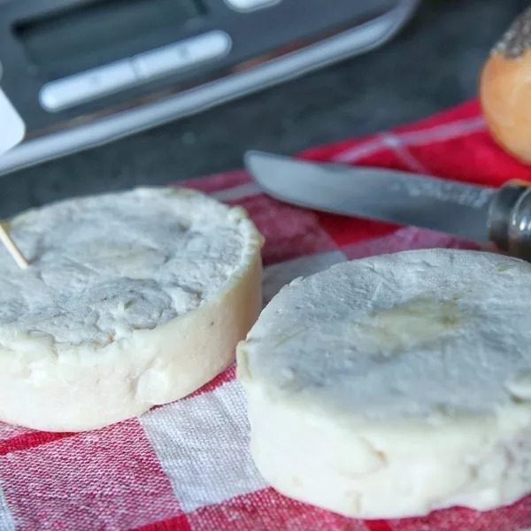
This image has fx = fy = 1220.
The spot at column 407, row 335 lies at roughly 0.295 m from the camera.
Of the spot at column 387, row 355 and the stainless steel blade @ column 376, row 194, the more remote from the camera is the stainless steel blade @ column 376, row 194.
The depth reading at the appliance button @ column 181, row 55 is 0.416 m.
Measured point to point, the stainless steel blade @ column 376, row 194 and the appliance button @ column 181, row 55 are 0.087 m apart.
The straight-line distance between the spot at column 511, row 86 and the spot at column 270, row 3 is 0.090 m.
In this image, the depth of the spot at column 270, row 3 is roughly 0.420 m.
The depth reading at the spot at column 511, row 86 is 0.387 m.
